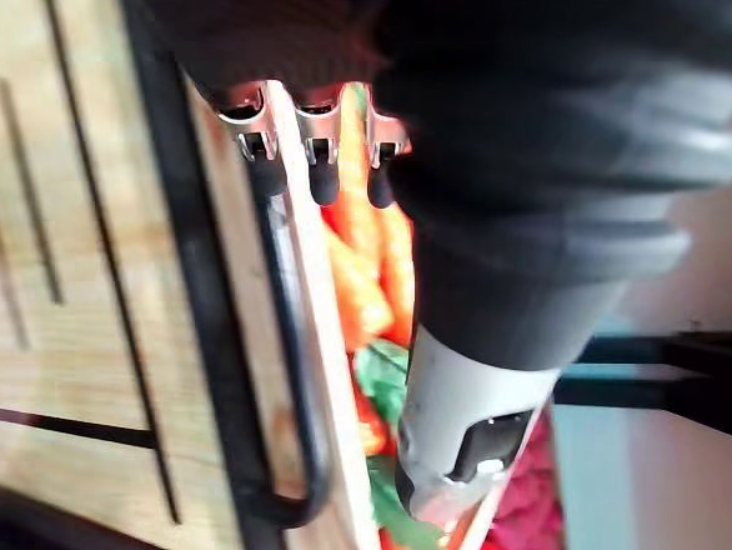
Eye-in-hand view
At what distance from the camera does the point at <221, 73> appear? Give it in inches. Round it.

That's 3in.

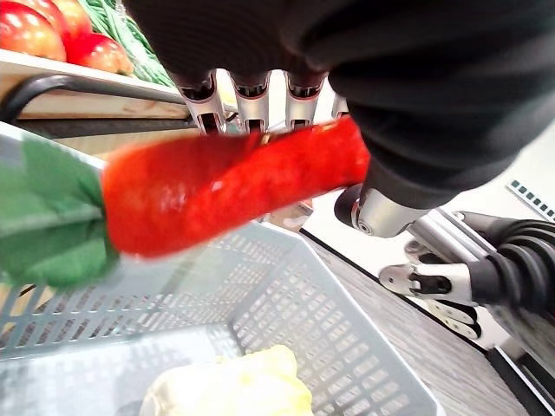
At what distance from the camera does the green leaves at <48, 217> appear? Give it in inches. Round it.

That's 5in.

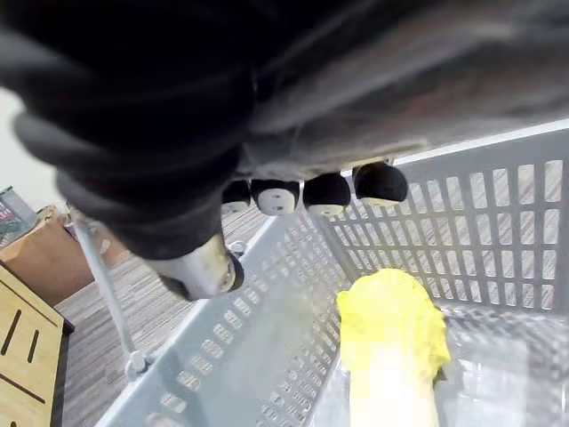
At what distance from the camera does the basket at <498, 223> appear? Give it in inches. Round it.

That's 8in.

